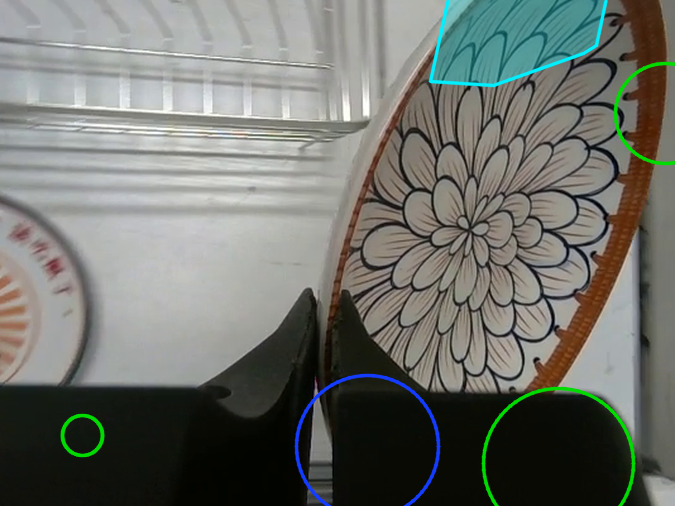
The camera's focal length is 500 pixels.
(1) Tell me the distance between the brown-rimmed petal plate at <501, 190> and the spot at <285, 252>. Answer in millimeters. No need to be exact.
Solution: Around 226mm, point to point.
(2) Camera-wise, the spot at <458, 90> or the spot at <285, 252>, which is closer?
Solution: The spot at <458, 90> is in front.
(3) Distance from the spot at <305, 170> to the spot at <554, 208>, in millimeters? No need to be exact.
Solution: About 234mm.
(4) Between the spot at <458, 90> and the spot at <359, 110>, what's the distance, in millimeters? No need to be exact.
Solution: roughly 269mm
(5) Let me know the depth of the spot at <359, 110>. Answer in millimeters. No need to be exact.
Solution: I'd estimate 436mm.
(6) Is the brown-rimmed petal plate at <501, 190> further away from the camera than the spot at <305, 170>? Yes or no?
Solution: no
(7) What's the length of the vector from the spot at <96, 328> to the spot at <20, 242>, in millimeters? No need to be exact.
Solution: My estimate is 81mm.
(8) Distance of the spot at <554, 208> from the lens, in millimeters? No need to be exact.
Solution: It's about 228mm away.
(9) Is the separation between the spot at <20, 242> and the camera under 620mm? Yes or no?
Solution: yes
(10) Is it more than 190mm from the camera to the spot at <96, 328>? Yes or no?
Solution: yes
